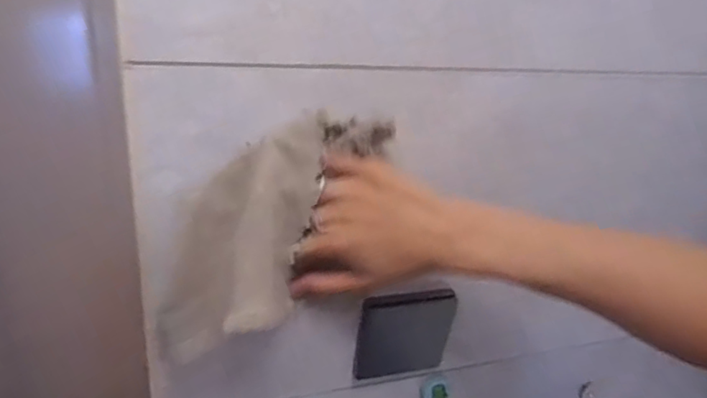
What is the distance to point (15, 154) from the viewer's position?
33.1cm

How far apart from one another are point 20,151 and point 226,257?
136 mm

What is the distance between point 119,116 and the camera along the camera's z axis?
342 millimetres

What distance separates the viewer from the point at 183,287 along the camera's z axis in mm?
383

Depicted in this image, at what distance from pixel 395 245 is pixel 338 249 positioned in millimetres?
41

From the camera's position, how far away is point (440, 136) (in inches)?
16.30

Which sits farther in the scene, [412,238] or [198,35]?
[412,238]

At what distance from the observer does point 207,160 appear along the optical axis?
0.369 m

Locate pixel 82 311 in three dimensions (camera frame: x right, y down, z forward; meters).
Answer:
(-0.189, 0.078, 0.398)

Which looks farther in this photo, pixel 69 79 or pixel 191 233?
pixel 191 233

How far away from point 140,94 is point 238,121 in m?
0.061

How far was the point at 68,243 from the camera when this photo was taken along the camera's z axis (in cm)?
36.9

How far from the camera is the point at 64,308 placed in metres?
0.393

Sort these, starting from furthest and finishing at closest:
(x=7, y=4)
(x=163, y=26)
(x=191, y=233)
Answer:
(x=191, y=233), (x=163, y=26), (x=7, y=4)

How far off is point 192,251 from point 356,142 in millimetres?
131

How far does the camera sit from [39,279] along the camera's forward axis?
1.232 feet

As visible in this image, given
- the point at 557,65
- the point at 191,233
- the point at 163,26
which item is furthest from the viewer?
the point at 557,65

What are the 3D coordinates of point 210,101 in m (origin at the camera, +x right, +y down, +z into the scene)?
(-0.089, -0.061, 0.356)

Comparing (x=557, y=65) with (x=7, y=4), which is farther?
(x=557, y=65)

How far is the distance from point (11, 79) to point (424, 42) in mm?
249

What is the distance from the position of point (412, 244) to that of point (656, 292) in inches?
6.22

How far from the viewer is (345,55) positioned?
0.371 m

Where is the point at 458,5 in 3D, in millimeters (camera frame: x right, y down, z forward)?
(70, -130, 381)
